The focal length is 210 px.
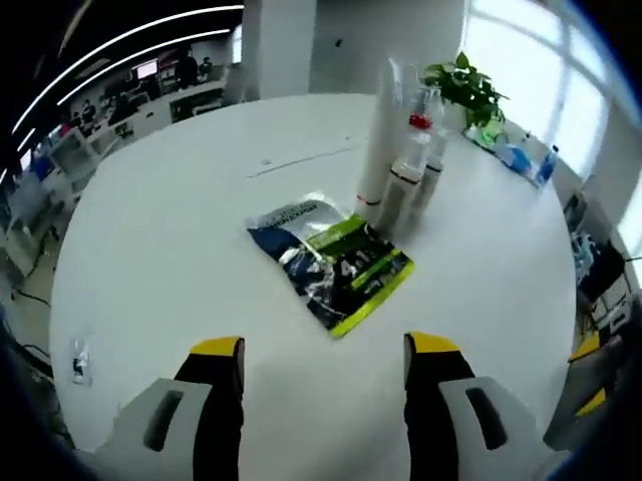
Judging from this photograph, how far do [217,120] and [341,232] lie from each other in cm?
58.6

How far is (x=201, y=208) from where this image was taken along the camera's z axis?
250mm

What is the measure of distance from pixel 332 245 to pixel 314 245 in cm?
1.8

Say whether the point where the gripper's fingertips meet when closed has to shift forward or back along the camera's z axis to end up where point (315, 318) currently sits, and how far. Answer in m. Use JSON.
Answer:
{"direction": "forward", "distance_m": 0.047}

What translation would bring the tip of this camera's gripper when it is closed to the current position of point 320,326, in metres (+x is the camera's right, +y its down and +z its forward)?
(-0.001, 0.021, 0.043)

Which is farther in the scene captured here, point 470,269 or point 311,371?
point 470,269

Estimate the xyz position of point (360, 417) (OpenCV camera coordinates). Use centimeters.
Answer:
(2.7, 13.3, 11.7)

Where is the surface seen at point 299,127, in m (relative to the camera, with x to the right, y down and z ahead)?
(-0.062, -0.275, 0.465)

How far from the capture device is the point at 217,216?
9.52 inches

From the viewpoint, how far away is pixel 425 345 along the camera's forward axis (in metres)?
0.080

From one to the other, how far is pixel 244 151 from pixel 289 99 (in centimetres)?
52.5

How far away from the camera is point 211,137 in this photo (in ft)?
1.390

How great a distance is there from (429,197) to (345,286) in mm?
143

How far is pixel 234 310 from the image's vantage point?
168 mm

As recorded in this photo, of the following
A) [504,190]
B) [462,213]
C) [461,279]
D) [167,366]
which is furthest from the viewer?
[504,190]

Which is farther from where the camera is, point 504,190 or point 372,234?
point 504,190

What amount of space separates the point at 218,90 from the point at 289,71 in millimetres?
919

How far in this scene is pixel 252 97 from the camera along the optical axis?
2.094 m

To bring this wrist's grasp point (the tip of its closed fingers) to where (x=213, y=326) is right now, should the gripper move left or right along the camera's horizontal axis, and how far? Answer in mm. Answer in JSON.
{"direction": "left", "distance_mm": 94}

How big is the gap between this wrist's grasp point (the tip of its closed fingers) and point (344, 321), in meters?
0.050

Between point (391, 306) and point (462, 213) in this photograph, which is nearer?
point (391, 306)

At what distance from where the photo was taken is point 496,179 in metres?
0.423

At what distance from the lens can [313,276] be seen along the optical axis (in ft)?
0.633

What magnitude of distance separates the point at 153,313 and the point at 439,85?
1064 millimetres

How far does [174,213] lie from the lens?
0.789ft

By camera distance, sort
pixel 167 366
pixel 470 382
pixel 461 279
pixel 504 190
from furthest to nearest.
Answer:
1. pixel 504 190
2. pixel 461 279
3. pixel 167 366
4. pixel 470 382

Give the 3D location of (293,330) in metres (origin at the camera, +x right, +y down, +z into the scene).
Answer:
(-0.026, 0.074, 0.163)
